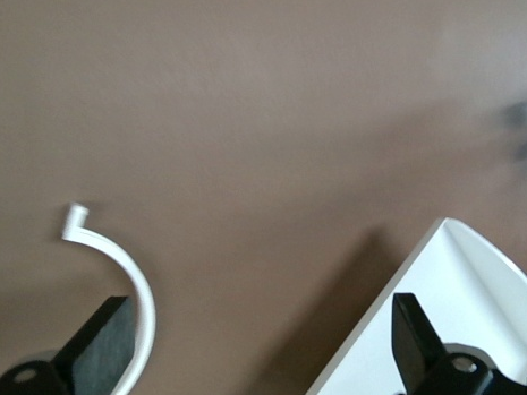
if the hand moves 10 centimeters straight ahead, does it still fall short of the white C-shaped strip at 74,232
yes

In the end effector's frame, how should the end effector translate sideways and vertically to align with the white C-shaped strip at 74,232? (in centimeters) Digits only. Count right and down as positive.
(-15.4, 2.3)

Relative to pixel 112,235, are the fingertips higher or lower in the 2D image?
lower

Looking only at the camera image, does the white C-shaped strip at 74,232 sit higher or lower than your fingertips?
higher

